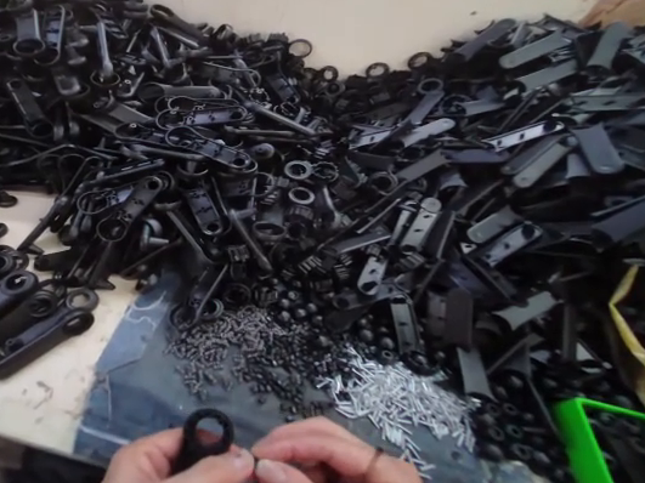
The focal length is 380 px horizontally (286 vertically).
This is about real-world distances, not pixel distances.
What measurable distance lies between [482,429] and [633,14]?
556mm

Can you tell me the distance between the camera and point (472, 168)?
45.4 cm

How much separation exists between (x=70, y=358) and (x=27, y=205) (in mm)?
246

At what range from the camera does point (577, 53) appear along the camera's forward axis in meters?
0.450

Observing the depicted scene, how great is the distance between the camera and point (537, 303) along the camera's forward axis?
450 mm

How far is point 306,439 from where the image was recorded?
0.957 feet

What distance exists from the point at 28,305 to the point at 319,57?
532 millimetres

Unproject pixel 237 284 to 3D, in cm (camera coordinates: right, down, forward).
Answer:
(-8.5, 5.6, 38.6)

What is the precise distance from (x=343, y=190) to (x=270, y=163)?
0.088 metres

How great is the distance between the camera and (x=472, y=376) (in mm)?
409

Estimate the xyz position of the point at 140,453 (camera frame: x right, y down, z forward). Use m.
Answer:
(-0.116, 0.176, 0.252)

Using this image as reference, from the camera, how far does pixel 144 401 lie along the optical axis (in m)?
0.319

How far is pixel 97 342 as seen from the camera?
0.333 meters

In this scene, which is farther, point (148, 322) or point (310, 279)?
point (310, 279)

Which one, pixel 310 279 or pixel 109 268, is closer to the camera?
pixel 109 268

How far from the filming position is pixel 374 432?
37.5 centimetres

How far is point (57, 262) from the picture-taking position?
1.162 ft

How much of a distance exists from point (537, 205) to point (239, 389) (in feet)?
1.185

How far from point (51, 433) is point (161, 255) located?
0.686 feet

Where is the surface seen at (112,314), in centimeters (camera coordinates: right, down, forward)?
(-20.1, 9.7, 35.3)
